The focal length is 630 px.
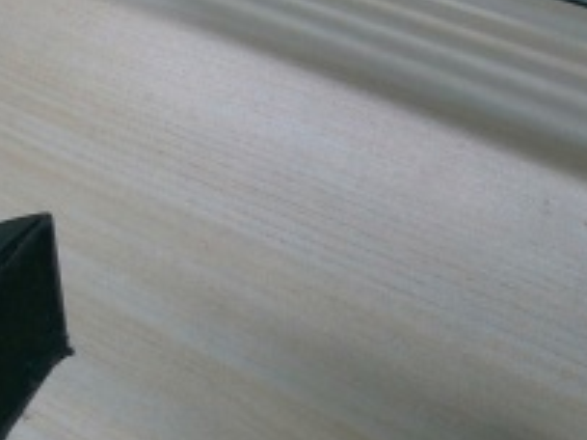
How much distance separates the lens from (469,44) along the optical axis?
161 millimetres

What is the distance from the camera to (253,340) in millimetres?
145

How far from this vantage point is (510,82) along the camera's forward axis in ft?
0.511

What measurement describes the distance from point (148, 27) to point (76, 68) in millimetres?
24

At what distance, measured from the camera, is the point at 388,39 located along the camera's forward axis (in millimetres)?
166

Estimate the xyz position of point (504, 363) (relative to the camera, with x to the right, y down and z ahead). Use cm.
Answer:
(4.5, 3.1, 13.4)

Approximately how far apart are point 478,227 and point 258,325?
0.056 meters

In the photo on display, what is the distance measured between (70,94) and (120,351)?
0.076m

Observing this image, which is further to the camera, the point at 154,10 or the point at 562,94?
the point at 154,10

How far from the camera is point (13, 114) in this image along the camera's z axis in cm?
17.9

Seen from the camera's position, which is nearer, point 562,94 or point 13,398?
point 13,398

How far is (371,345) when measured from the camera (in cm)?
14.0

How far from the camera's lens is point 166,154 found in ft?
0.544

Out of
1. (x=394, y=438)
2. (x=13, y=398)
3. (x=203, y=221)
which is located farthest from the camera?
(x=203, y=221)

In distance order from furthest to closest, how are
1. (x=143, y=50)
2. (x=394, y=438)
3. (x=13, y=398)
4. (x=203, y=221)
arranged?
(x=143, y=50)
(x=203, y=221)
(x=394, y=438)
(x=13, y=398)

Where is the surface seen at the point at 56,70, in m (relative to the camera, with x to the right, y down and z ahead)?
(-0.068, -0.043, 0.182)

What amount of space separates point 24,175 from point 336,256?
0.290 feet

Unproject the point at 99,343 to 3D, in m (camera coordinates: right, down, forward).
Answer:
(-0.046, 0.029, 0.151)

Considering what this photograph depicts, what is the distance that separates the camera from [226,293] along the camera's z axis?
0.150 meters

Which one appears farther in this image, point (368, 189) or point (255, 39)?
point (255, 39)

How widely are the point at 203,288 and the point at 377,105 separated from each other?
63mm

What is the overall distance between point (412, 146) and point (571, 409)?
6.9cm

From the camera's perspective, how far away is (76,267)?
0.159 metres
